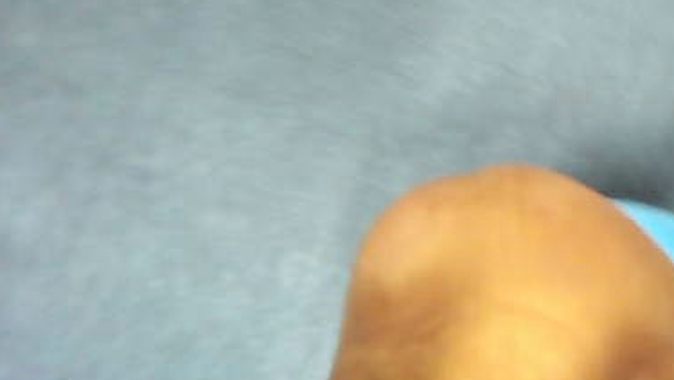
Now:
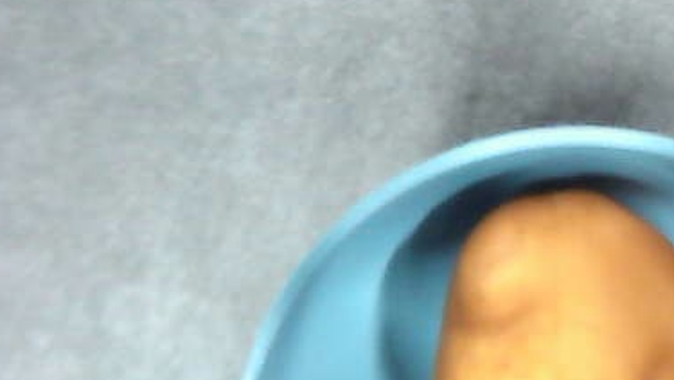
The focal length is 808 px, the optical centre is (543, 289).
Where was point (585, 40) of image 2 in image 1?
[639, 148]
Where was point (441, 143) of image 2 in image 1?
hidden
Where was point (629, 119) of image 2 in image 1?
[659, 205]
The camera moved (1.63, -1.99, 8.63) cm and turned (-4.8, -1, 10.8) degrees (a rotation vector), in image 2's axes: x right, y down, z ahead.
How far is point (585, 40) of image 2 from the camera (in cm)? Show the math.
Same point in image 1: (639, 148)
Lens distortion: small
Without the rotation = (639, 148) rotated by (4.8, 1, -10.8) degrees = (620, 60)
Disparity in x = 620 - 585 = 35 px
Pixels from centre = 620 - 543 = 77 px
Depth = (focal length · move right - pixels from centre · move ahead) / disparity = (808 · 1.63 - 77 · 8.63) / 35 = (1317.04 - 664.51) / 35 = 652.53 / 35 = 18.6 cm
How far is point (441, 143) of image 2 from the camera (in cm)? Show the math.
Same point in image 1: hidden, so can't triangulate
Depth ≈ 19.2 cm
